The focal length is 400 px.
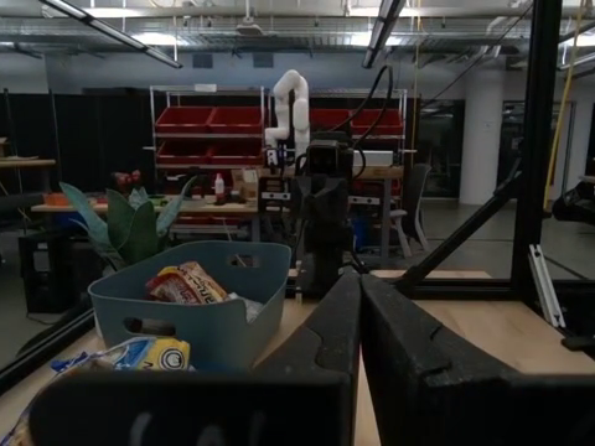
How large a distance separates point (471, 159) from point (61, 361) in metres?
4.572

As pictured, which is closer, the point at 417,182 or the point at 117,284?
the point at 117,284

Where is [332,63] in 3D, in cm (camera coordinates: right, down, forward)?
(42.9, -189.4, 476.0)

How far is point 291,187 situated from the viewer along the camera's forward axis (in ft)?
1.906

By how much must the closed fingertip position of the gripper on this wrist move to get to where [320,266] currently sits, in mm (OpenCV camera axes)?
(25, 62, 640)

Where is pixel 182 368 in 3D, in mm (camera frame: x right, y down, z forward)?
(-92, 118, 330)

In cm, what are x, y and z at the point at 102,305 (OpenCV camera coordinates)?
(-20.4, 8.7, 43.6)

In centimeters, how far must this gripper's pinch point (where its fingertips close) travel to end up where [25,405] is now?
49.0

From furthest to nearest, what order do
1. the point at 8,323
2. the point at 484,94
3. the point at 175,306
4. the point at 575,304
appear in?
the point at 484,94
the point at 8,323
the point at 575,304
the point at 175,306

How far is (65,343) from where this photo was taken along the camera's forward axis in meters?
0.571

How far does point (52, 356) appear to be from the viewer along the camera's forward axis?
0.547 meters

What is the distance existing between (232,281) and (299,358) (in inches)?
24.94

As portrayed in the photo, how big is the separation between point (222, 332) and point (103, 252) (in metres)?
0.256

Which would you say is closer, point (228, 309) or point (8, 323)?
point (228, 309)

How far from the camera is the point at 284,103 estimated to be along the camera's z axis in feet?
7.872

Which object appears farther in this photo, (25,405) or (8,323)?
(8,323)

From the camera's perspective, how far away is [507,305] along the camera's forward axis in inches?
26.68

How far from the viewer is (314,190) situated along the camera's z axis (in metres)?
0.580

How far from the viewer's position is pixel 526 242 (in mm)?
669

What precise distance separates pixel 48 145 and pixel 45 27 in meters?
1.351

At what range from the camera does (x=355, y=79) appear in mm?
4752

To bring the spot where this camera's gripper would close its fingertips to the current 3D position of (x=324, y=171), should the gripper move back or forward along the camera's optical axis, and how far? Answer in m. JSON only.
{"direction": "forward", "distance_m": 0.505}

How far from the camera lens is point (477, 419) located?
0.135ft

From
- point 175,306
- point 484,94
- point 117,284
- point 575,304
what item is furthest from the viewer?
point 484,94

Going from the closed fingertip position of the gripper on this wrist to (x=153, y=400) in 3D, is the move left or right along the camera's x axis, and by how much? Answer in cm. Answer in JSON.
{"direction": "left", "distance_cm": 3.1}

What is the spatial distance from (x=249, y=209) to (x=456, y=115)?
295.0 cm

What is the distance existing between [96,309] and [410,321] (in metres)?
0.441
